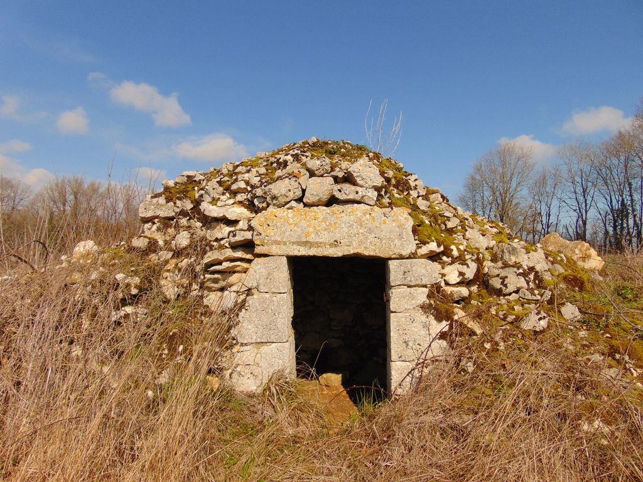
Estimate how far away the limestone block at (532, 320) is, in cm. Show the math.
Endpoints: (520, 322), (548, 322)
True size ≈ 26.9 cm
Size in the image = 548 - 520 = 28 px
Focal length ≈ 370 px
Distance from the camera = focal length · true size / size in the image = 370 · 26.9 / 28 = 355.5 cm
